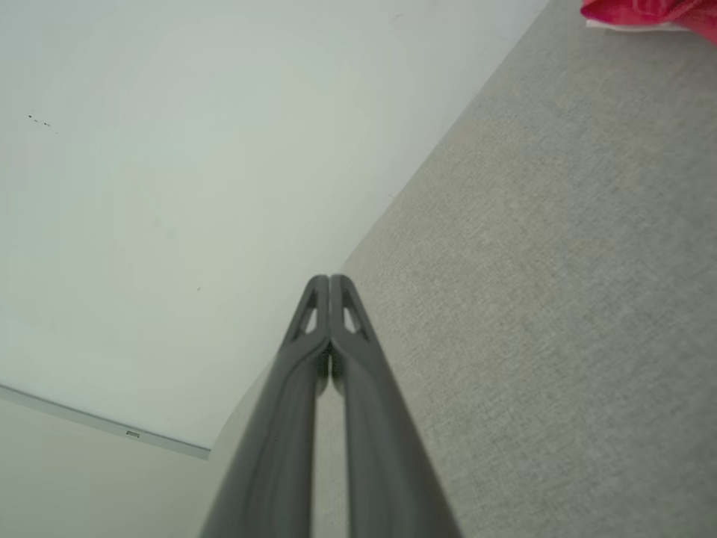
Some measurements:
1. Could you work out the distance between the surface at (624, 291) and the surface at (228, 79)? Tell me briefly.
approx 55.1 centimeters
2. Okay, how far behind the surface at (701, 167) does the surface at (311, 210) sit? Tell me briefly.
Close to 48.3 centimeters.
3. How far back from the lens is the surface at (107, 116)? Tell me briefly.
Somewhere near 53.5 centimeters.
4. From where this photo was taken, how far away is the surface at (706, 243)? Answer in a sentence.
The camera is 15.2 centimeters from the surface at (706, 243).
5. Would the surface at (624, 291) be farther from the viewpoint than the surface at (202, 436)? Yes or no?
No
